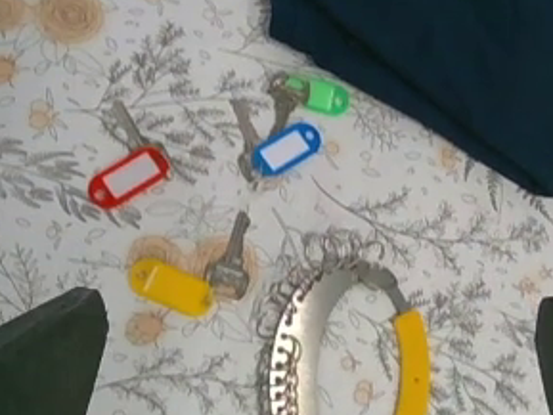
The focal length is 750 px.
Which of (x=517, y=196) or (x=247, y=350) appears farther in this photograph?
(x=517, y=196)

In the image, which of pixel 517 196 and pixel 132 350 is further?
pixel 517 196

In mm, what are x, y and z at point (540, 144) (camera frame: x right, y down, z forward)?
(172, -41, 473)

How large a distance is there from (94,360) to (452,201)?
1.173 feet

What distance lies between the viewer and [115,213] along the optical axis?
0.431 metres

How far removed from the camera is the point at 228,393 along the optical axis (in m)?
0.412

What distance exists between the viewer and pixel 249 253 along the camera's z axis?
1.436 feet

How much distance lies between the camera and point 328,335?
0.432 m

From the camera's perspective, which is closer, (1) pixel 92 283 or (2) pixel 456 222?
(1) pixel 92 283

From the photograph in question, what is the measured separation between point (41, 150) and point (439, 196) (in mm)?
242

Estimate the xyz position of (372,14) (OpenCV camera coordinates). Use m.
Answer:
(0.061, -0.123, 0.473)

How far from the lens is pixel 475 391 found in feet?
1.432

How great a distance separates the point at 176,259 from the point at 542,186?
236mm

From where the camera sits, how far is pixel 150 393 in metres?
0.405

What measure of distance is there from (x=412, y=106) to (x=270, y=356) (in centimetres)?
18.4

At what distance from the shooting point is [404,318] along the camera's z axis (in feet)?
1.439

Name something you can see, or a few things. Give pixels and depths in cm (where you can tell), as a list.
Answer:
- yellow-tagged key [171,285]: 41.9 cm
- keyring [284,387]

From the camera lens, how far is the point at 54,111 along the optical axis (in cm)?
44.3
